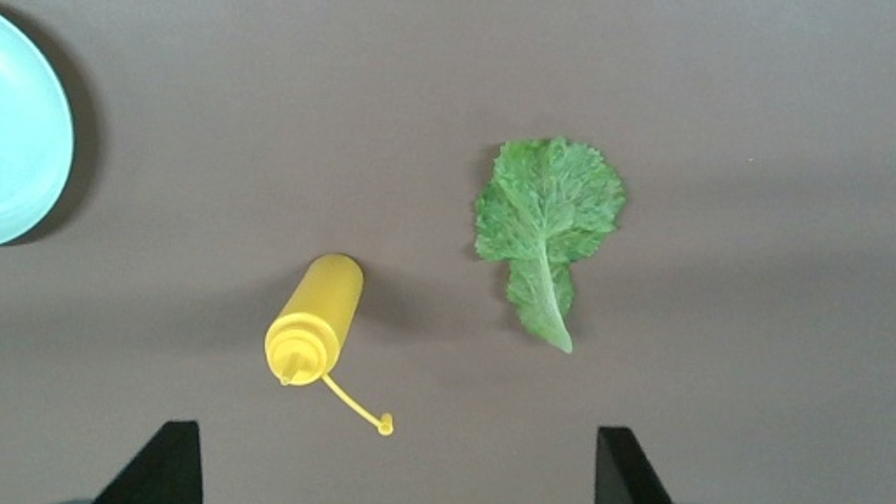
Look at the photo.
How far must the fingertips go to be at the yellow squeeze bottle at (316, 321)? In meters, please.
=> 0.277 m
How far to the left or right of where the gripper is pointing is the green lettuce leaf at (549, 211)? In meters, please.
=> right 0.094 m
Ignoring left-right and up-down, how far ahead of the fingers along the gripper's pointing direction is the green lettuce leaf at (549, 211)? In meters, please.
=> 0.370 m
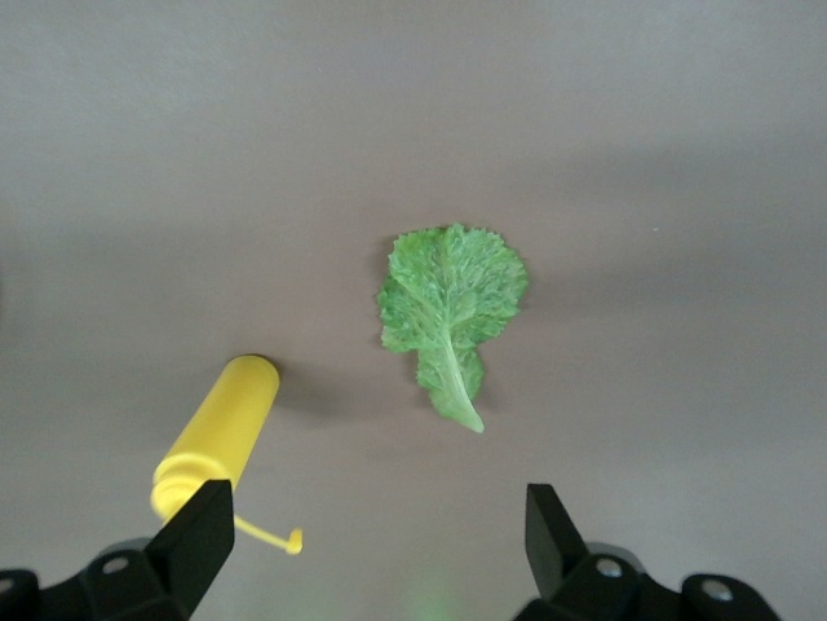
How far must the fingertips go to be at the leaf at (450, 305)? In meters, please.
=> 0.235 m
